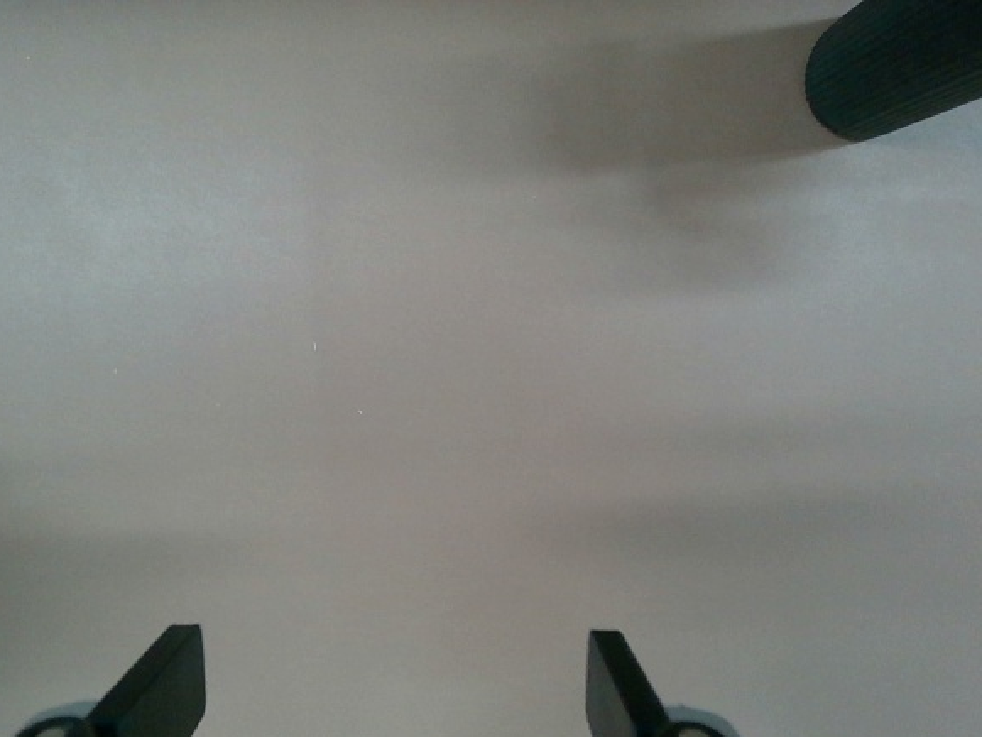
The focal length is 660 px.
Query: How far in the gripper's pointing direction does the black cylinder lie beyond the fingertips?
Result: 25.1cm
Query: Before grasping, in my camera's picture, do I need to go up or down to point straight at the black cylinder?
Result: up
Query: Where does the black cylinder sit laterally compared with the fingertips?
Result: right 28.5cm
